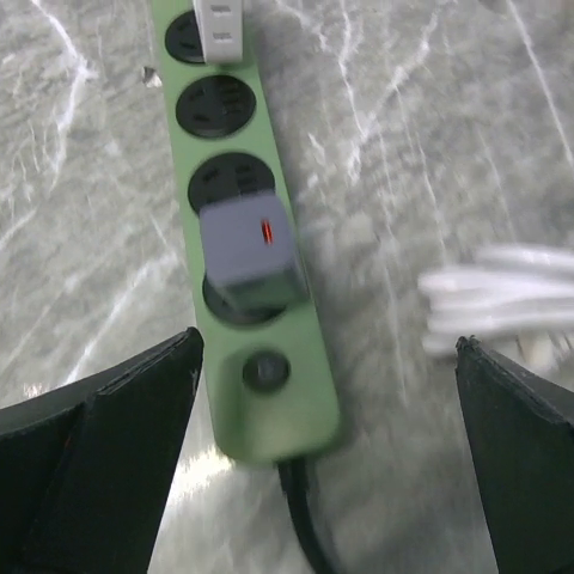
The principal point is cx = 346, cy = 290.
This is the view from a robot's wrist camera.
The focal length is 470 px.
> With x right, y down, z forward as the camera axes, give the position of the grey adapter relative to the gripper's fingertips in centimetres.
[-2.3, -2.4, -0.4]
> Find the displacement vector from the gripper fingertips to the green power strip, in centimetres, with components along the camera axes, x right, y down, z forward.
[-1.6, 2.9, 1.5]
